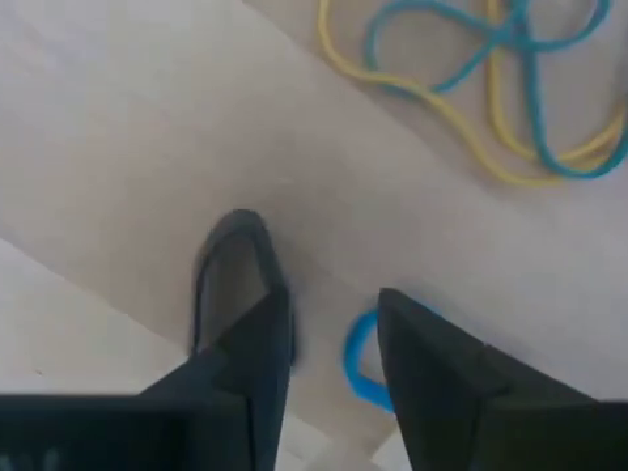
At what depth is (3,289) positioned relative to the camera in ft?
0.402

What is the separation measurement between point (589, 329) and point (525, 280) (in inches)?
1.14

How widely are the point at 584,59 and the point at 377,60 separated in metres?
0.056

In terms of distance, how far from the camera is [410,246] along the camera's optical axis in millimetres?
128

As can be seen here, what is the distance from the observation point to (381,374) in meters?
0.140

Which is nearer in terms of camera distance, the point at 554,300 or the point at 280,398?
the point at 280,398

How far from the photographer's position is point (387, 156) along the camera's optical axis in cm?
12.0

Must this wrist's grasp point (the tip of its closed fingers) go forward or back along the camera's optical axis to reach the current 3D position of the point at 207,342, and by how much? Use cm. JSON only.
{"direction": "forward", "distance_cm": 2.2}

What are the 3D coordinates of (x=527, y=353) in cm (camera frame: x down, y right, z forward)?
(3.8, 6.9, 14.1)

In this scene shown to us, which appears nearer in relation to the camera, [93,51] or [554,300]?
[93,51]

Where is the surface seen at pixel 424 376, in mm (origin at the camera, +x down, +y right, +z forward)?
(26, 20, 79)

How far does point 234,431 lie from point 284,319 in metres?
0.046

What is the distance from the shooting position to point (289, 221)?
0.123 m

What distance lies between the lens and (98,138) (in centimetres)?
11.3

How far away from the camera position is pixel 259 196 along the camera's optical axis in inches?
4.76

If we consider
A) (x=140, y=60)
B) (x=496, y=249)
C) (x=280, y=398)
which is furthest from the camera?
(x=496, y=249)

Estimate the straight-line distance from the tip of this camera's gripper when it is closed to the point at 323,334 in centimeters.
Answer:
2.8

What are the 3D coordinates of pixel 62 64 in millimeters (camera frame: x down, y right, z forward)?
(-45, -66, 107)

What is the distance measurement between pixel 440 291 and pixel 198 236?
0.075 m

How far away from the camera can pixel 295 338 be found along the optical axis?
134 mm

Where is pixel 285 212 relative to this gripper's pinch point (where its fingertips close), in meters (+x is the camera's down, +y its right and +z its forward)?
(-0.024, -0.013, 0.013)

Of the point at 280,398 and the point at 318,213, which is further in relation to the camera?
the point at 318,213

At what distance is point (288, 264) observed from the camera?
0.127 m

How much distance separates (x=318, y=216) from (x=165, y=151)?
0.047 m

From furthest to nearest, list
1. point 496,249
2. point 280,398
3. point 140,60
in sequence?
point 496,249
point 140,60
point 280,398

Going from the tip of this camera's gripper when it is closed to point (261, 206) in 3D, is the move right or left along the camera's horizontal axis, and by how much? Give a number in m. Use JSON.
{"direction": "left", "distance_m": 0.020}

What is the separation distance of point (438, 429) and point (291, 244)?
6.6 centimetres
